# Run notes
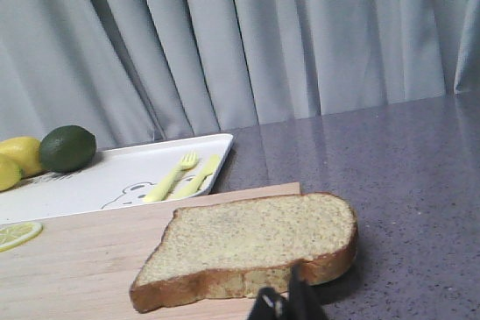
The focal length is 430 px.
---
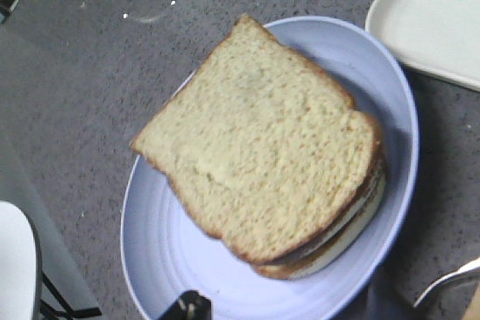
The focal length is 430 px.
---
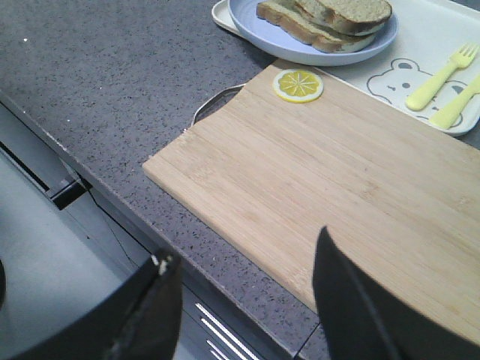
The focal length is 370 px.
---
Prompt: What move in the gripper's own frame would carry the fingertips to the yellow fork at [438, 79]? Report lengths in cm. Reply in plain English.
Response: Along the gripper's own axes, the yellow fork at [438, 79] is offset from the fingertips by 23.8 centimeters to the right, 1.7 centimeters up and 36.6 centimeters forward.

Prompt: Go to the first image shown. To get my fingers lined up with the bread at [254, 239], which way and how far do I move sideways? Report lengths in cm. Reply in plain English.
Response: Seen from the wrist camera, the bread at [254, 239] is offset from the fingertips by 2.0 centimeters to the left.

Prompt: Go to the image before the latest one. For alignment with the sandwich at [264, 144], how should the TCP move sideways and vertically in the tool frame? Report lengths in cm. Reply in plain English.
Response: To center the sandwich at [264, 144] on the tool axis, the gripper moves 1.1 centimeters to the left and 1.8 centimeters up.

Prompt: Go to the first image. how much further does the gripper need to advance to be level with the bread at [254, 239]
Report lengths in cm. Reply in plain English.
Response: The fingertips would come level with the bread at [254, 239] after a forward move of 16.2 centimeters.

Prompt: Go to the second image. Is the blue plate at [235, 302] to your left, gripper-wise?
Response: Yes

